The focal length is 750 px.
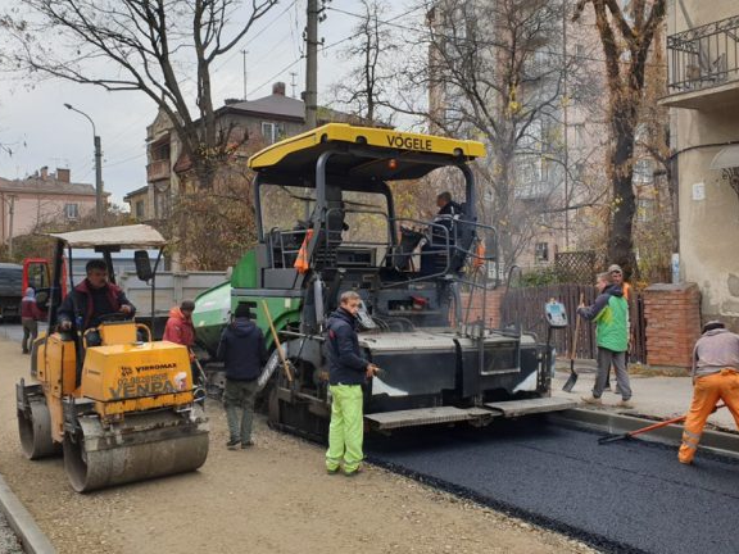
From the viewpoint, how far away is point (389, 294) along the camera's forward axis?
8242mm

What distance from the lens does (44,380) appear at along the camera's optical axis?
6713 mm

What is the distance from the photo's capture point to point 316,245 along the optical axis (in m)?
7.53

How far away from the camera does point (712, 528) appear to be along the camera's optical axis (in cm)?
503

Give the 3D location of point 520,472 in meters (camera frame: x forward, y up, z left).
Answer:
(6.40, -1.66, -1.27)

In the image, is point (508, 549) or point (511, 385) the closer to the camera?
point (508, 549)

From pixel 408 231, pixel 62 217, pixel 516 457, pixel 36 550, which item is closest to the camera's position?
pixel 36 550

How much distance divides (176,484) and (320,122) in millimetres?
11388

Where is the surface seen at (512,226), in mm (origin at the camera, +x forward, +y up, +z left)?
(18068, 1213, -3409)

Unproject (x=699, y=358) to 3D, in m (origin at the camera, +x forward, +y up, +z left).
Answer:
(6.50, -0.69, -2.80)

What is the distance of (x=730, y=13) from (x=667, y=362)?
4.99 meters

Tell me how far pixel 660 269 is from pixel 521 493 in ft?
33.5

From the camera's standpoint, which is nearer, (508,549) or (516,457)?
(508,549)

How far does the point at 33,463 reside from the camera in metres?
6.78

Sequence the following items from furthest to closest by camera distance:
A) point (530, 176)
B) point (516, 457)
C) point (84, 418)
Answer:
point (530, 176) > point (516, 457) > point (84, 418)

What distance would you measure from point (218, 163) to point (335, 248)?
13.5 metres

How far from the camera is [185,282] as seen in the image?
1364 cm

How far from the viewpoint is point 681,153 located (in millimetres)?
11478

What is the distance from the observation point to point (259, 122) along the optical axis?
135 feet

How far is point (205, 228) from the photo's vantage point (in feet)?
64.0

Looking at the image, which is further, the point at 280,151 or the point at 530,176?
the point at 530,176

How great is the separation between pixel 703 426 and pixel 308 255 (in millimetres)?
3940

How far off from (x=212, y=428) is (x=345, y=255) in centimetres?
248
